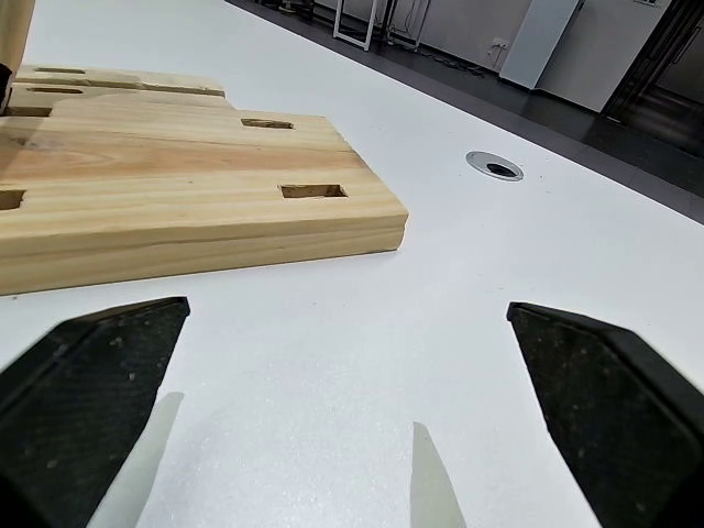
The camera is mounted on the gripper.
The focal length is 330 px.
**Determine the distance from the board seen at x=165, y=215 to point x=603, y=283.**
Best guess: 0.260 metres.

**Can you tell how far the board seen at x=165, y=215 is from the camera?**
The board seen at x=165, y=215 sits about 0.143 metres away.

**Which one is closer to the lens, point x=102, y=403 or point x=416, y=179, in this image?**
Closer: point x=102, y=403

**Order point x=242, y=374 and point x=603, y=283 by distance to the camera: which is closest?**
Point x=242, y=374 is nearer.

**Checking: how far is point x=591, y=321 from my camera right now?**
Roughly 0.073 metres from the viewpoint.

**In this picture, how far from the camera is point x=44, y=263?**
I'd estimate 0.128 metres.

